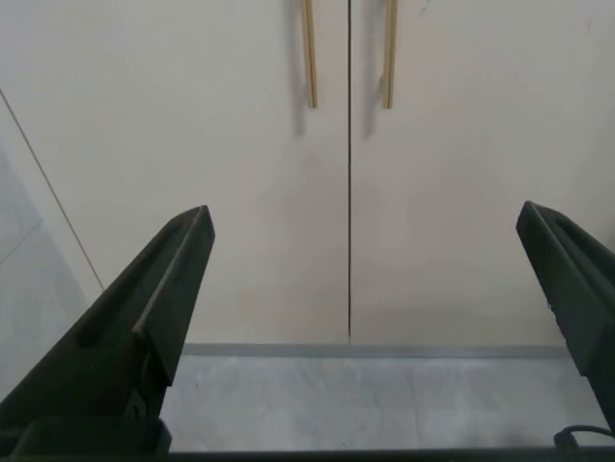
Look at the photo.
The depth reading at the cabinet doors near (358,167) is 0.527 m.
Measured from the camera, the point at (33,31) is 0.463 m away.
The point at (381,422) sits 0.737 m from the camera.
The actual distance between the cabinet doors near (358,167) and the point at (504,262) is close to 0.273 m.
